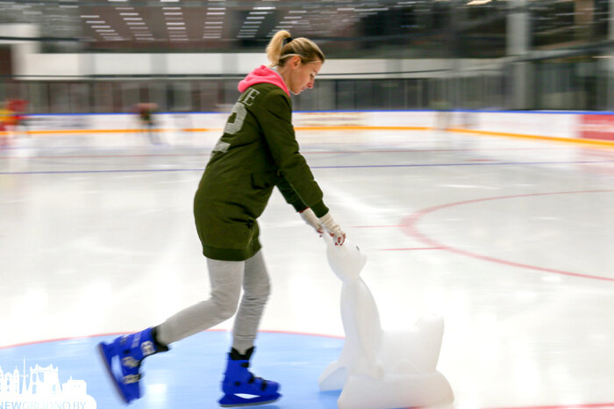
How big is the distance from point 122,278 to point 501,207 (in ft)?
15.3

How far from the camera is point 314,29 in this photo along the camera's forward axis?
34409 millimetres

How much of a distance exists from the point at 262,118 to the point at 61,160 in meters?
14.2

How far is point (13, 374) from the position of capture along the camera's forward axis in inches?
120

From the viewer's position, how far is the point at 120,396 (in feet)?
8.30

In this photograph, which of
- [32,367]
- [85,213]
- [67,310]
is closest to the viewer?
[32,367]

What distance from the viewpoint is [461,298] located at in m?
4.30

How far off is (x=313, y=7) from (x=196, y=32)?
540cm

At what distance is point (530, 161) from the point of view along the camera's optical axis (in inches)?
558

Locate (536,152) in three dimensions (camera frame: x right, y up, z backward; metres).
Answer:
(4.98, 1.13, -16.42)

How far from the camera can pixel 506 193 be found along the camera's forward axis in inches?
369

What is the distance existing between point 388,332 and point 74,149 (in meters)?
17.6

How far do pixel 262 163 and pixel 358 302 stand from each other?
0.58m

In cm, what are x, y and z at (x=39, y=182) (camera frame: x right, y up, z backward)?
(-392, 33, -1125)

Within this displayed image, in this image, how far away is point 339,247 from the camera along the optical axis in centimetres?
259

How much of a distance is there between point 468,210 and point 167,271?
3.94 m

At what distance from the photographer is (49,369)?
3104 millimetres

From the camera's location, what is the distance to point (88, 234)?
6659 millimetres

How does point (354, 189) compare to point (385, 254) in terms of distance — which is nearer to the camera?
point (385, 254)

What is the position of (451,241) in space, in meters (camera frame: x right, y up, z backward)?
(1.18, -0.30, -6.18)

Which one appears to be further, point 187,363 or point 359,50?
point 359,50

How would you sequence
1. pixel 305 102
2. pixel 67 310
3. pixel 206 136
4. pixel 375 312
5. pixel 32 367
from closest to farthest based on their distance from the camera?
pixel 375 312 < pixel 32 367 < pixel 67 310 < pixel 206 136 < pixel 305 102

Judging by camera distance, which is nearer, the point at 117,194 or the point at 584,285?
the point at 584,285
